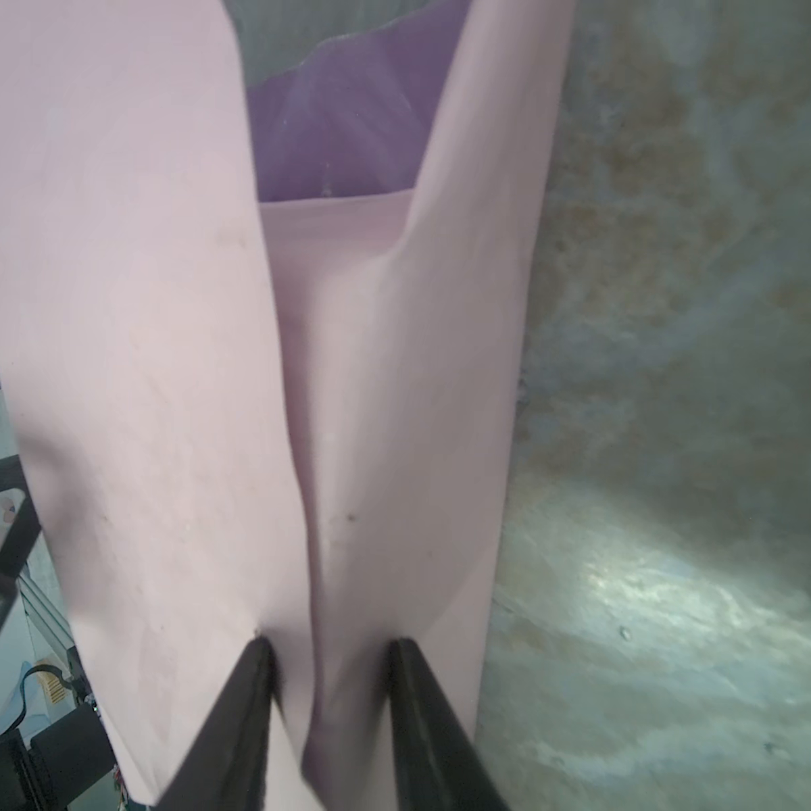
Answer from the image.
How far back from the lens is the wrapping paper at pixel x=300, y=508, in inches? No need to be exact. Answer: 3
